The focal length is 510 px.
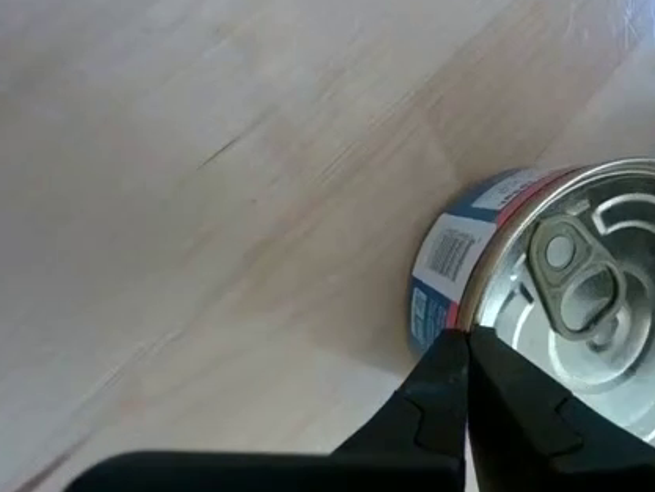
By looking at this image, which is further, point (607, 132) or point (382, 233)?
point (607, 132)

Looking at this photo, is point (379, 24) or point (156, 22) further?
point (379, 24)

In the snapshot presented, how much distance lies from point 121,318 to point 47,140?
0.033m

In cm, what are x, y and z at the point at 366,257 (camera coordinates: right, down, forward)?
(1.0, 0.3, 12.4)

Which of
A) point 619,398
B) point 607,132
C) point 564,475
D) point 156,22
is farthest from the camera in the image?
point 607,132

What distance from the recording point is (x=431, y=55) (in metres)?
0.121

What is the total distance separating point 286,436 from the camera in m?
0.124

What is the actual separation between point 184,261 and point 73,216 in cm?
2.0

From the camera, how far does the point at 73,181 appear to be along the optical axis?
0.296 feet

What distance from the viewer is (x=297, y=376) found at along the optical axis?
12.2 centimetres

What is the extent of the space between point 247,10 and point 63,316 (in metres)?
0.063

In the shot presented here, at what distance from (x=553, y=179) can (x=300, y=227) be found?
5.9 cm

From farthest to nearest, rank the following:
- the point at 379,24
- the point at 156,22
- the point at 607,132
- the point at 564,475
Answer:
the point at 607,132
the point at 379,24
the point at 156,22
the point at 564,475

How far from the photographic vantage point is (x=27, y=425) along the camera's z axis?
3.76 inches

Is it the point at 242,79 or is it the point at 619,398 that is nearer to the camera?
the point at 242,79

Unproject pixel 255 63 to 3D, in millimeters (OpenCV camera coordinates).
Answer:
(-13, -35, 100)

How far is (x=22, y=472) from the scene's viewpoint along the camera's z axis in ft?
0.318

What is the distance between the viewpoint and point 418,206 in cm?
12.9

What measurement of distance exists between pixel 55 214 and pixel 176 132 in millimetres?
24

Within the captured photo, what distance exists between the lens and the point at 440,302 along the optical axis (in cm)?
11.7

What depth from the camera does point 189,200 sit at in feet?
0.329

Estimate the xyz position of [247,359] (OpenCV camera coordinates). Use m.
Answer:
(-0.017, 0.025, 0.114)
